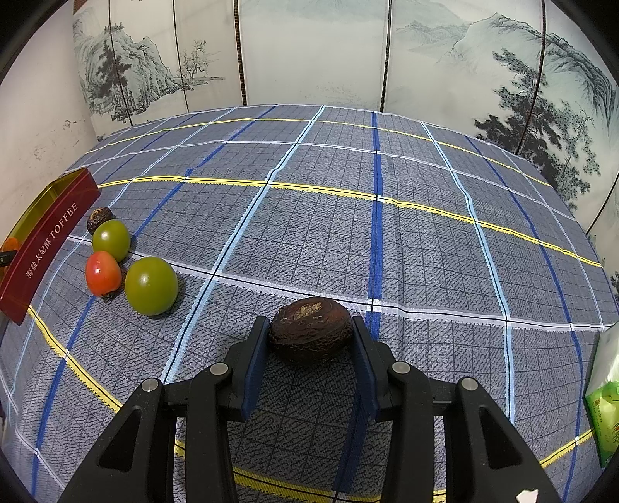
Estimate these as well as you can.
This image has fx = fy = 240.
Q: In the real world, how wide is the dark wrinkled avocado-like fruit at (310, 329)? Use a full sentence.
A: The estimated width of the dark wrinkled avocado-like fruit at (310, 329) is 1.5 inches.
Q: Looking at this photo, is the dark wrinkled avocado-like fruit at (310, 329) or the orange-red tomato at (104, 276) farther from where the picture was taken? Use a full sentence.
A: Out of the dark wrinkled avocado-like fruit at (310, 329) and the orange-red tomato at (104, 276), the one further from the camera is the orange-red tomato.
